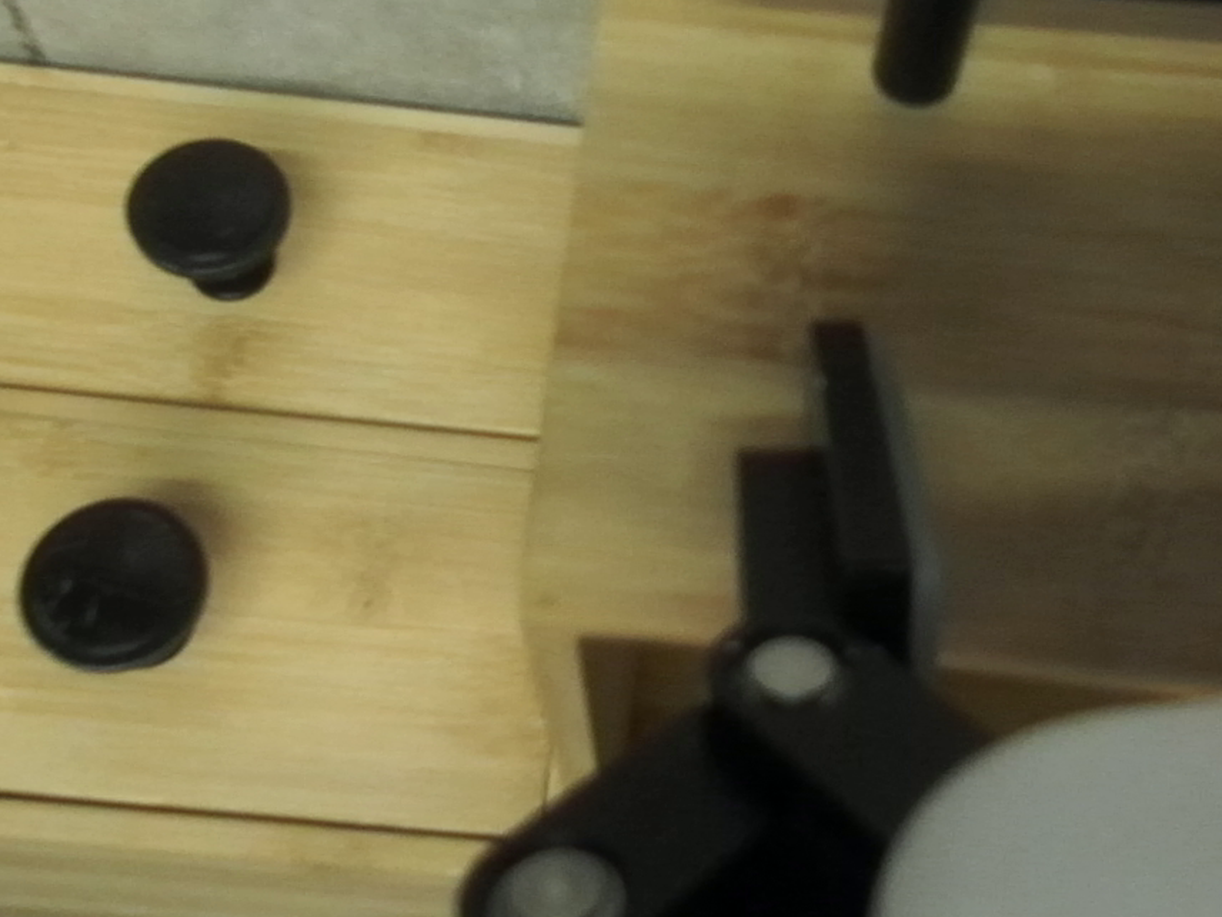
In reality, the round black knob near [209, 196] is 29 mm wide.
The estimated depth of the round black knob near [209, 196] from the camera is 298 mm.
